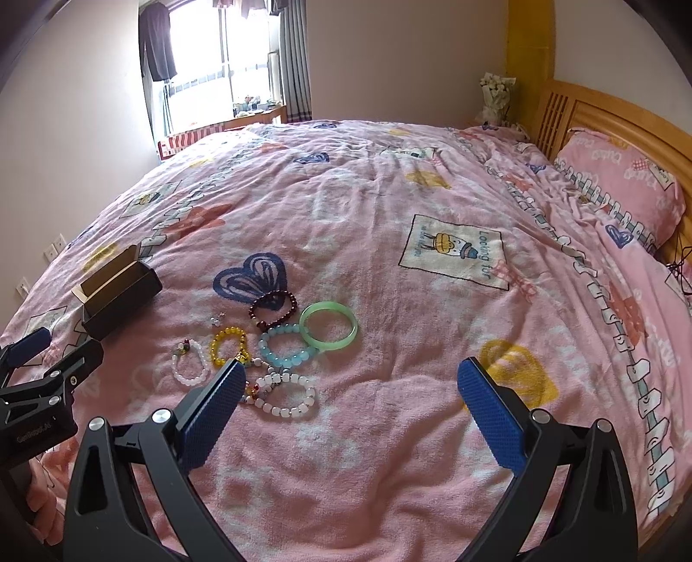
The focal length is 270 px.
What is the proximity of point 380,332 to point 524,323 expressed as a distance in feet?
0.686

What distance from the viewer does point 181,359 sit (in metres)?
0.289

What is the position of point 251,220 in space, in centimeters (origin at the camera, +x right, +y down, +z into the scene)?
(-19.5, -13.1, 50.0)

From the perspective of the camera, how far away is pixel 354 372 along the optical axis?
0.946 feet

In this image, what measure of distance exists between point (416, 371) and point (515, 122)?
1.937 m

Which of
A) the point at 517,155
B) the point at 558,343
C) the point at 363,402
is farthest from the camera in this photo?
the point at 517,155

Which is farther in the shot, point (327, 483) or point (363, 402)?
point (363, 402)

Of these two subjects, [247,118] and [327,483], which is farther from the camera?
[247,118]

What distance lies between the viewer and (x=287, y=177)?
67.5cm

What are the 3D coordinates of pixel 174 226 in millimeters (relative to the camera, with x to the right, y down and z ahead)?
(-399, -133, 501)

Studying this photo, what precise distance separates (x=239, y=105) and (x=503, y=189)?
2236mm

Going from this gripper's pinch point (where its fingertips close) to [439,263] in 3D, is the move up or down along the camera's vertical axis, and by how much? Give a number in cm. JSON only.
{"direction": "up", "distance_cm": 7.1}

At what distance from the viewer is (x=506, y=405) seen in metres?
0.072

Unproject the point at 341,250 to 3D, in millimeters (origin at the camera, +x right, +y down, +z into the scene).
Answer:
(-13, -57, 430)

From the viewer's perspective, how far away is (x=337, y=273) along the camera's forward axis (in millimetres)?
394

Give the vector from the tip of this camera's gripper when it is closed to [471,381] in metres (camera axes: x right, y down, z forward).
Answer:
(0.050, 0.004, -0.031)

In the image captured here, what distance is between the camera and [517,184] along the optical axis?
0.692 meters

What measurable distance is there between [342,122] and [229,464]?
58.12 inches

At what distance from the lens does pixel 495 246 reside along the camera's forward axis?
1.431 feet

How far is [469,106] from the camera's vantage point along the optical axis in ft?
4.830

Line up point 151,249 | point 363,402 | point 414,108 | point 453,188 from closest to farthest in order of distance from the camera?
1. point 363,402
2. point 151,249
3. point 453,188
4. point 414,108

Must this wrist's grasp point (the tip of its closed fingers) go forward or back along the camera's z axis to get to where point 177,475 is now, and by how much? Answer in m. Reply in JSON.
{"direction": "back", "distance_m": 0.089}

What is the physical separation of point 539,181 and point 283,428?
3.494 ft

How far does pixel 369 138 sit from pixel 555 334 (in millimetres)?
975

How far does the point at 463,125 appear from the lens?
5.193 ft

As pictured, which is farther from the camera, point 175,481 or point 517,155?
point 517,155

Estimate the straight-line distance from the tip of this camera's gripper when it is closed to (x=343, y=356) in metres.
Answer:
0.183
